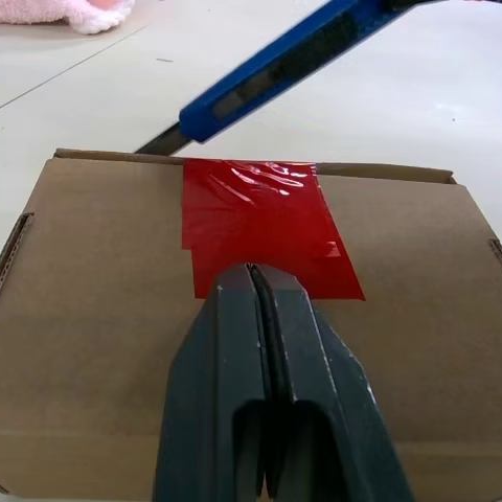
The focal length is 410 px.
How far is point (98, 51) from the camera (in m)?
0.313
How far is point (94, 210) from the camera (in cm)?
12.0
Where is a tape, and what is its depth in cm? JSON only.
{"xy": [260, 224], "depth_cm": 12.0}
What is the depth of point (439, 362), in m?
0.092
